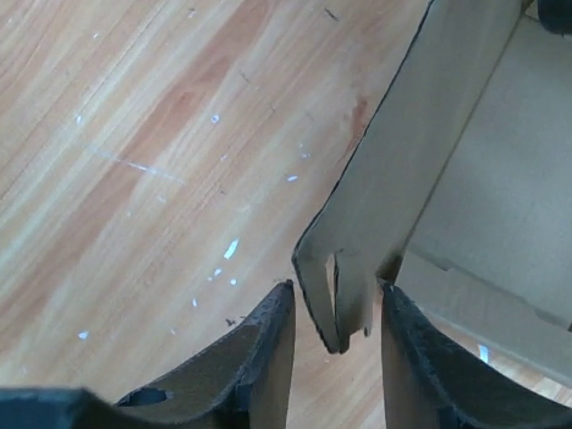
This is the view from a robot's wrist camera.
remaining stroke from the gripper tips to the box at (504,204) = 6.6 centimeters
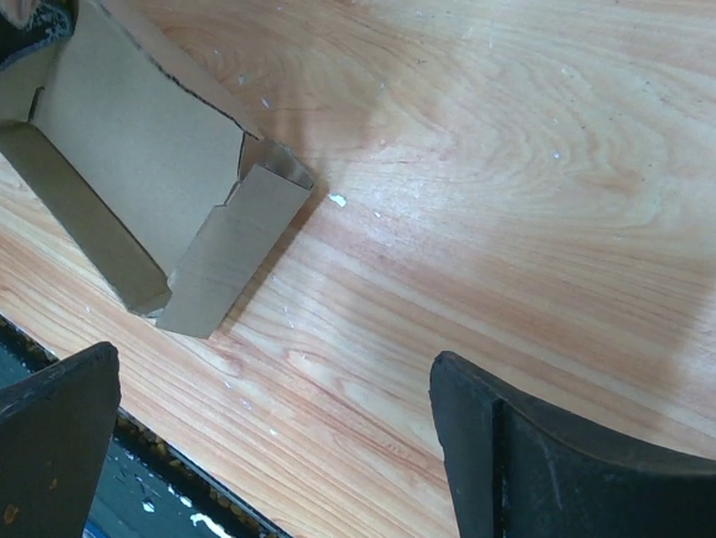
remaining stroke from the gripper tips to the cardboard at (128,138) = 11.9 centimeters
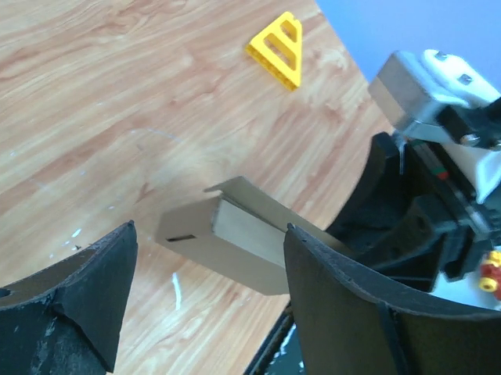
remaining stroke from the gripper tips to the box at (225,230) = 3.9 centimeters
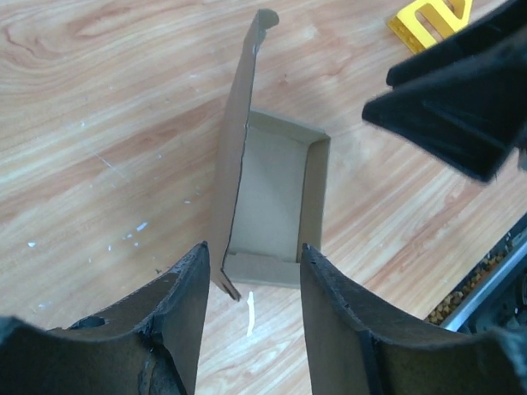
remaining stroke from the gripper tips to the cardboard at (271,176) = 13.9 centimeters
